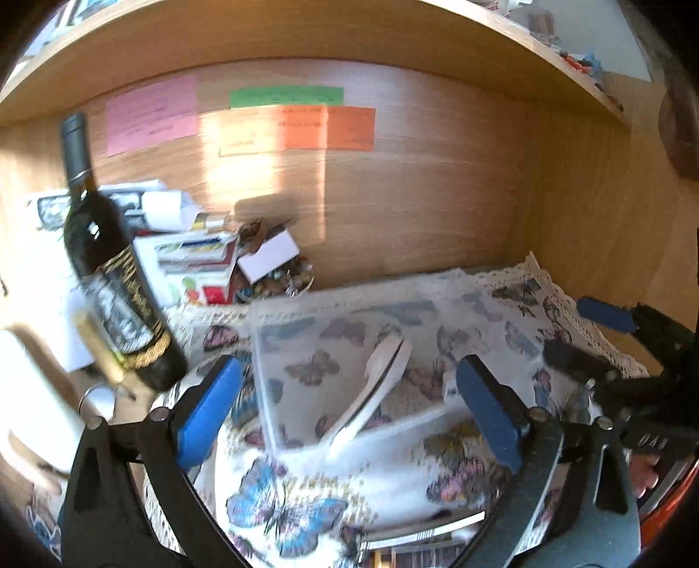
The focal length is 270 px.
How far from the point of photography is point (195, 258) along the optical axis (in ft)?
0.79

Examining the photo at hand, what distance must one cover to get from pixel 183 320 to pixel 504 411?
31.2 cm

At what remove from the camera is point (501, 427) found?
6.5 cm

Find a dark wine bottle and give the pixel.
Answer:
(109,263)

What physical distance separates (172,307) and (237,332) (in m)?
0.08

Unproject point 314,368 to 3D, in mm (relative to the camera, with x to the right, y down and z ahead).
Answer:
(-38, 92, 275)

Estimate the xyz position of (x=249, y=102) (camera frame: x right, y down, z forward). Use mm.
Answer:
(-125, -223, 260)

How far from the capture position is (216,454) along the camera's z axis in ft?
0.59

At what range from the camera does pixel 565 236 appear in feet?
1.12

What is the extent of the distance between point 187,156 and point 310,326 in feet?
0.91

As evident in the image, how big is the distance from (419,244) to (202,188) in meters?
0.35

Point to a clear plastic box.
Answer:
(279, 351)

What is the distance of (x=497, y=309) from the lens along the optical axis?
0.37 meters

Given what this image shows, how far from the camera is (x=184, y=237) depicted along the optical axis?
0.800 feet

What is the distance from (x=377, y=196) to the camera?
381mm

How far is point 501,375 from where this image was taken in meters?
0.27

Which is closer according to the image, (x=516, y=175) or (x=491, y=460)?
(x=491, y=460)

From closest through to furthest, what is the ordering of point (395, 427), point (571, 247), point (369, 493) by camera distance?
point (369, 493)
point (395, 427)
point (571, 247)

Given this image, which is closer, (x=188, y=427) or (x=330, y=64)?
(x=188, y=427)
